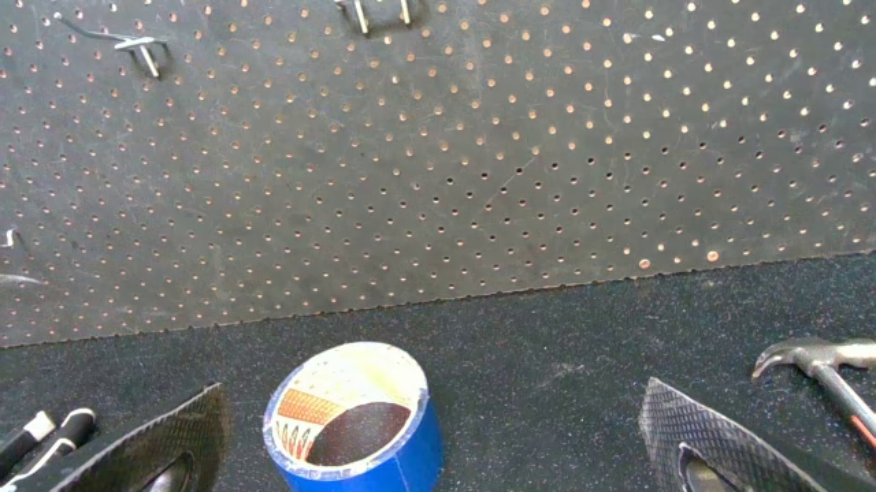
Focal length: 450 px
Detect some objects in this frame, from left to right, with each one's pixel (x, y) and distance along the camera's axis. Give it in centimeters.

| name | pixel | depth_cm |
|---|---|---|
| black tool handle | [74, 431] | 32.6 |
| metal pegboard hook | [127, 43] | 30.3 |
| black pegboard | [164, 164] | 34.5 |
| blue tape roll | [338, 379] | 27.7 |
| claw hammer | [817, 358] | 25.3 |

